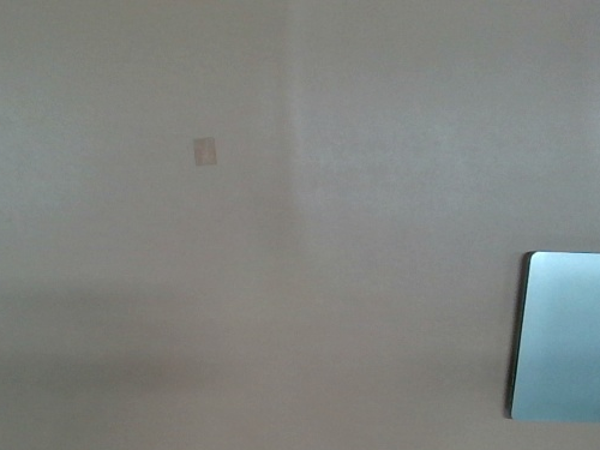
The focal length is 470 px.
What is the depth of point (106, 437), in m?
0.565
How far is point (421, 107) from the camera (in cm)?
51.5
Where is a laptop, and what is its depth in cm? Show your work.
Position in the image: (579, 371)
Endpoints: (577, 253), (577, 420)
Span in the image = 420 - 253 = 167 px
Physical span ≈ 20.9 cm
Depth = focal length * physical span / span in the image = 470 * 20.9 / 167 = 58.8 cm
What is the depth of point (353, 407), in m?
0.569
